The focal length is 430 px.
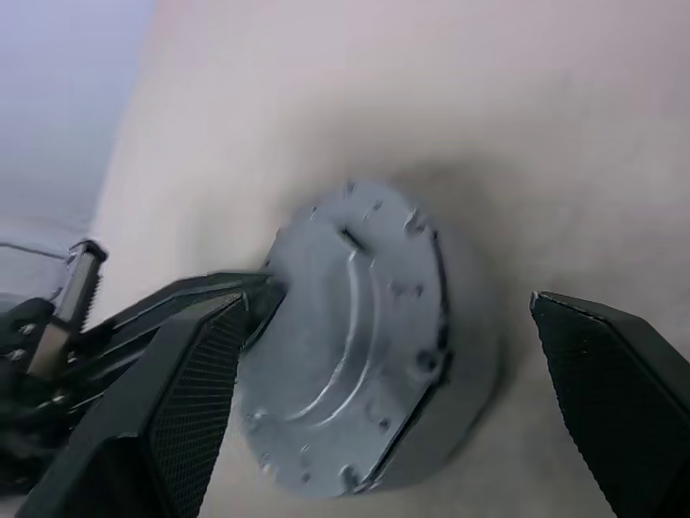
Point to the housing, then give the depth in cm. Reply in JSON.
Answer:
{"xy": [356, 335], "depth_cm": 10.9}

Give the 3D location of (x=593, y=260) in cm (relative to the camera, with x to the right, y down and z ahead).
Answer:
(6.0, 0.0, 10.1)

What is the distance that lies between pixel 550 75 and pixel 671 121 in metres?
0.036

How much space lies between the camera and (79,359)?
140mm

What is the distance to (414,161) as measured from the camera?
0.152 metres

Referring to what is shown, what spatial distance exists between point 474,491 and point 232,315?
75 mm

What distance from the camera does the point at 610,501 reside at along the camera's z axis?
0.232ft

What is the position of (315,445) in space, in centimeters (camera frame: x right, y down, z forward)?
(-0.7, 4.6, 10.6)

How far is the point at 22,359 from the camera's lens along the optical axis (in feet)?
0.432

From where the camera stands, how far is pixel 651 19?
103 millimetres

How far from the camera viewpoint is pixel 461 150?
0.449 feet

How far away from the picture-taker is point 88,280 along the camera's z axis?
6.42 inches

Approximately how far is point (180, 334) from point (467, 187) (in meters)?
0.095

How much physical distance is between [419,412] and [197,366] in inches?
1.97

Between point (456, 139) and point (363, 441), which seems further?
point (456, 139)

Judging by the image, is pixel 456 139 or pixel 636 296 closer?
pixel 636 296

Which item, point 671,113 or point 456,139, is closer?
point 671,113

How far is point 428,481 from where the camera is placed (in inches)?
4.56
